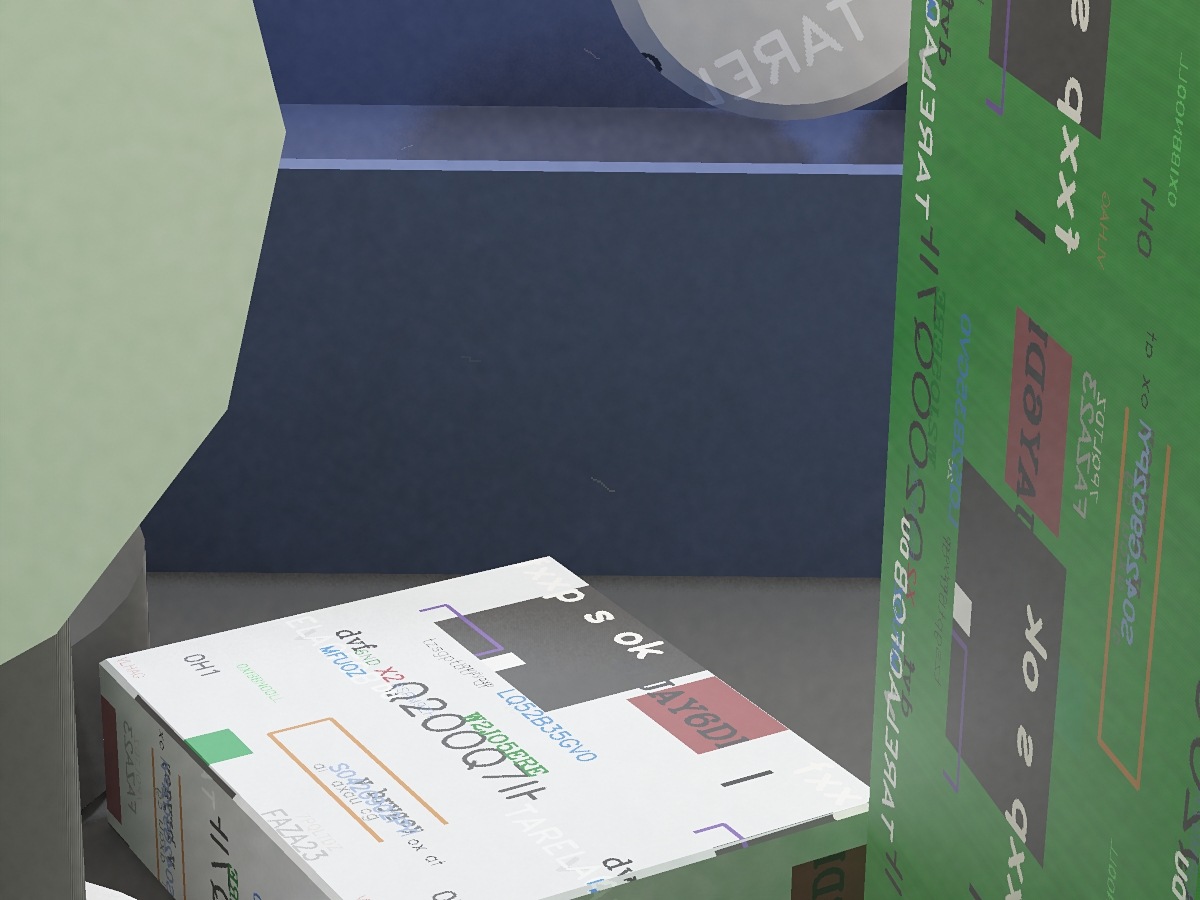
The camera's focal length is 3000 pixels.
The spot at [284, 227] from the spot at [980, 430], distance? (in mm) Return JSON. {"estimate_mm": 203}
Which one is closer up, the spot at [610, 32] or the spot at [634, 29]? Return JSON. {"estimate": "spot at [634, 29]"}
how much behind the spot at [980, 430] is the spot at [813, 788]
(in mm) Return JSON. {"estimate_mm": 70}
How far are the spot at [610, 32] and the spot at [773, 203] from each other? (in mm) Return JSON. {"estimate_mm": 299}
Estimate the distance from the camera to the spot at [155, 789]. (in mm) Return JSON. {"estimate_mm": 428}
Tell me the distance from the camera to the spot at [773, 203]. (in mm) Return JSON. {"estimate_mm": 510}
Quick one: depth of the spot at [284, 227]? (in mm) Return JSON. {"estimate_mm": 511}
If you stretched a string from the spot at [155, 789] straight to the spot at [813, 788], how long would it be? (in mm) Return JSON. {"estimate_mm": 95}
